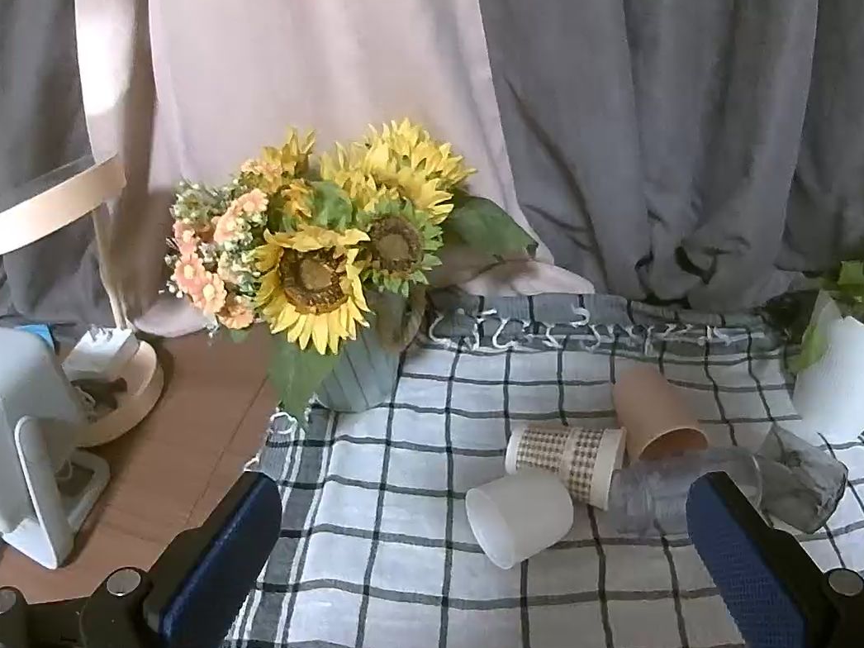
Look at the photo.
Going from the brown paper cup at pixel (660, 426) to the white cup at pixel (522, 512), what are the camera-frame left/right, up/down and forward/back distances? In centimetres, please. Roughly is fine. Positive means right and down and forward.
[-12, 5, -5]
width of the white cup at pixel (522, 512) more than 10 cm? Reply YES or NO.
NO.
